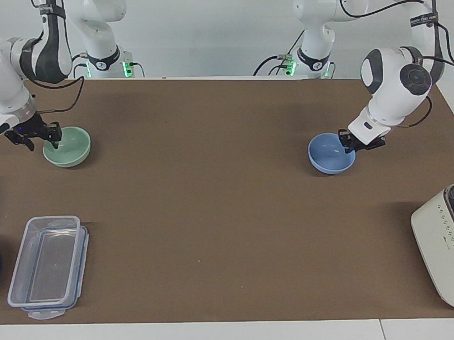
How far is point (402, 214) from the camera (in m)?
0.951
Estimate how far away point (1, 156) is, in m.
1.038
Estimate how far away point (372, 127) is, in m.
0.817
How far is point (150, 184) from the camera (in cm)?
99.2
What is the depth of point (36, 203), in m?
0.948
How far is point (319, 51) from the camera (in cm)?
126.0
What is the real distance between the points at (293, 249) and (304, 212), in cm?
11.4
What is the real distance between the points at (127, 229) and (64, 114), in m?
0.480
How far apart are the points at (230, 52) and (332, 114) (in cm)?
94.2
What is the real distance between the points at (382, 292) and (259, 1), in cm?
138.4
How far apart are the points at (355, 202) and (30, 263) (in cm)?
88.1
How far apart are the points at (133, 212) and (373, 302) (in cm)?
64.8
